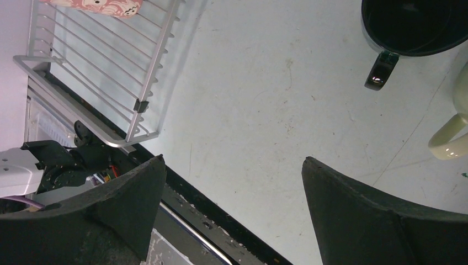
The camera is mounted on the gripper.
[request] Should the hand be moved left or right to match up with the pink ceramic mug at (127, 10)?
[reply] Left.
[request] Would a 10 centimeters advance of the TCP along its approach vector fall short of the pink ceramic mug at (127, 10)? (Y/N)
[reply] Y
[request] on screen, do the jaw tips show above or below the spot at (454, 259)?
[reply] In the photo, the jaw tips are above the spot at (454, 259).
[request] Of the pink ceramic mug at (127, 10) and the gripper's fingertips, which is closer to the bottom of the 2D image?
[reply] The gripper's fingertips are nearer the bottom of the 2D image than the pink ceramic mug at (127, 10).
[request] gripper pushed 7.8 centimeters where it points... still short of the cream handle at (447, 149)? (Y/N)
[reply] N
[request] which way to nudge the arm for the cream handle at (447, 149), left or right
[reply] Should be right.
